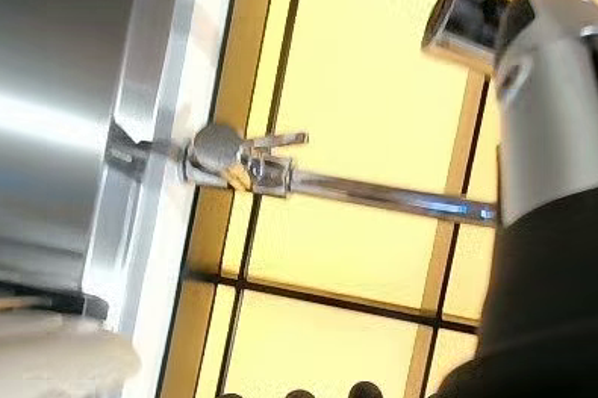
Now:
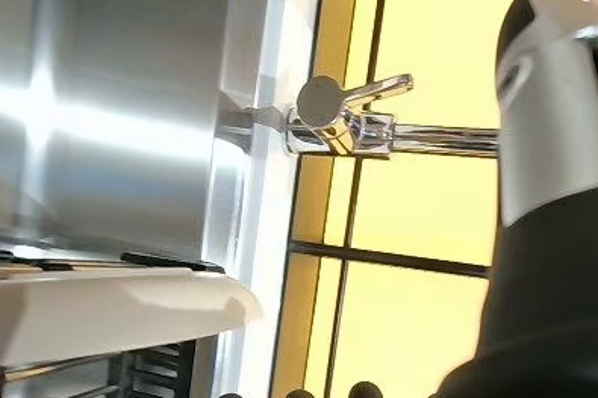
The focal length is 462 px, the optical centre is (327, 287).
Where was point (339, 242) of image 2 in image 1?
[236, 272]
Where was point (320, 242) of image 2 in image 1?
[216, 269]
